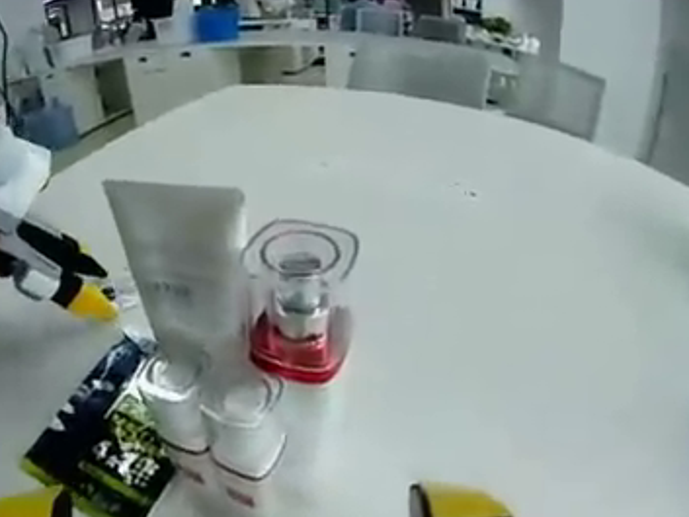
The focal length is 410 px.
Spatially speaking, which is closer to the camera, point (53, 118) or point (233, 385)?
point (233, 385)

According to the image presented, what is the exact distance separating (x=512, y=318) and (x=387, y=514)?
221 mm

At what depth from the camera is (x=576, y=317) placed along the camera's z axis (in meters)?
0.374

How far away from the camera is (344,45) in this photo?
84.30 inches

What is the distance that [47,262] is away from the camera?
27.3 cm

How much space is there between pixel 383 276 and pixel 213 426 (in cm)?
27.9

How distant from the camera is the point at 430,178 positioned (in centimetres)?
60.2

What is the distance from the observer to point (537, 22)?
402.2 cm

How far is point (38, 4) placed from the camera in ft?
8.903

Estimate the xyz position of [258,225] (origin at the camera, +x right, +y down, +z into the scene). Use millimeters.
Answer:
(-98, -39, 465)

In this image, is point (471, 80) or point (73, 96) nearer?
point (471, 80)

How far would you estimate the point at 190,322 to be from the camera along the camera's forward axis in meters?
0.158

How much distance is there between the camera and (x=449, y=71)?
1.072 m

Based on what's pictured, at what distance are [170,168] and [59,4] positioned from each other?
5.773 metres

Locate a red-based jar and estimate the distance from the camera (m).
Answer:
(299, 307), 0.144 m

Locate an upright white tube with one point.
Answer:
(176, 276)

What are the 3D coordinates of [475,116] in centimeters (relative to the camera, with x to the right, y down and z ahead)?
(33.8, -35.3, 94.8)

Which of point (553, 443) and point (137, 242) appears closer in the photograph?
point (137, 242)

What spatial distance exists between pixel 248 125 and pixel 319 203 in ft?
1.204
